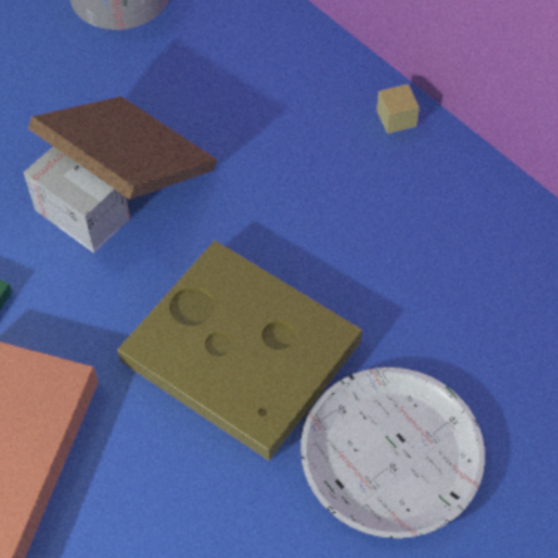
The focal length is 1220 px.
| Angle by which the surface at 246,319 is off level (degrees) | 0 |
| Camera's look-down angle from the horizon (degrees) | 59 |
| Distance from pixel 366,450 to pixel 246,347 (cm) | 12.4 |
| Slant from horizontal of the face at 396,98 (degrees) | 0 |
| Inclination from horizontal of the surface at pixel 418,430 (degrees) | 0 |
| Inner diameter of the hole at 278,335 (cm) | 2.6 |
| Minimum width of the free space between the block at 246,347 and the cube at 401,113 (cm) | 19.2 |
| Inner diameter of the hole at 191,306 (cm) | 3.6 |
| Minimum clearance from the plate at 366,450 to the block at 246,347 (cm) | 0.4 |
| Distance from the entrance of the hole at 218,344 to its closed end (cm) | 0.4 |
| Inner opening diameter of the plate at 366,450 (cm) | 13.1 |
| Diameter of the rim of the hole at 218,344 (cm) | 2.2 |
